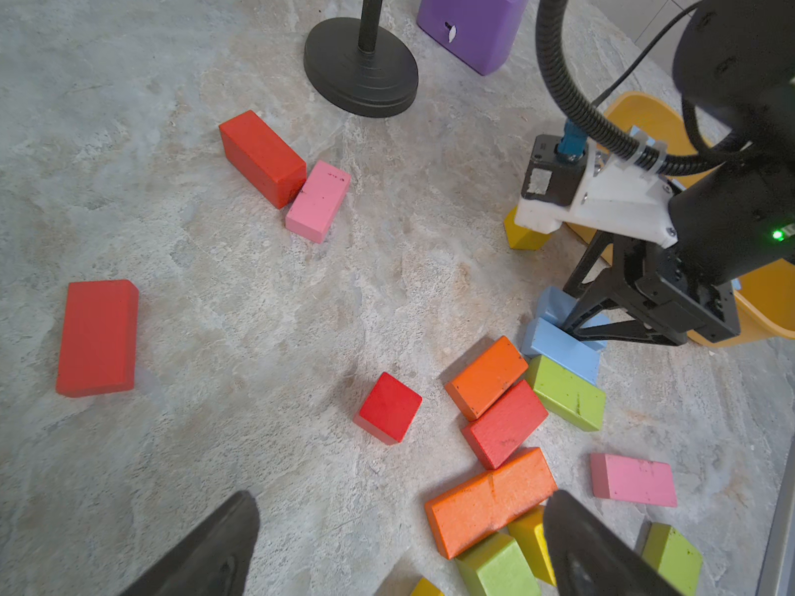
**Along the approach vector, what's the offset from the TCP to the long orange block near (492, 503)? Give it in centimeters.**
About 7.0 centimeters.

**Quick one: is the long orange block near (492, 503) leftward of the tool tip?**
No.

